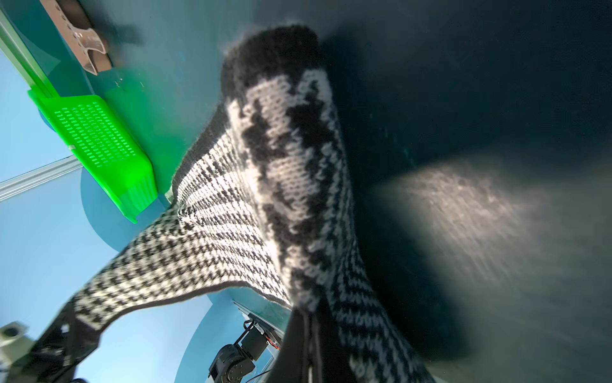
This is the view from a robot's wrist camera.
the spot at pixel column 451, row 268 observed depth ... 10 cm
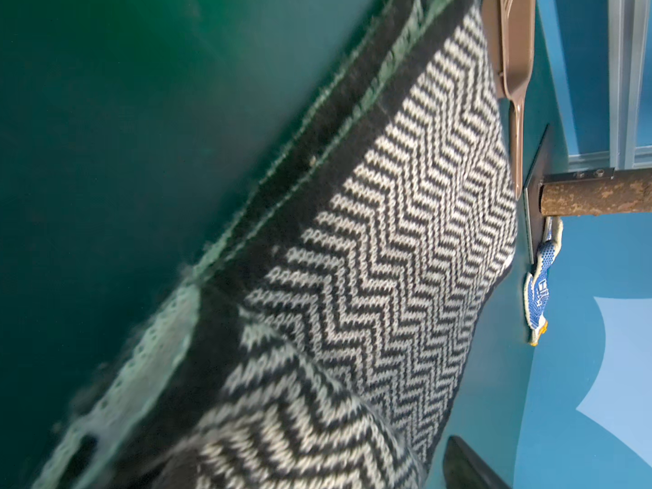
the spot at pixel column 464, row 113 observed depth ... 18 cm
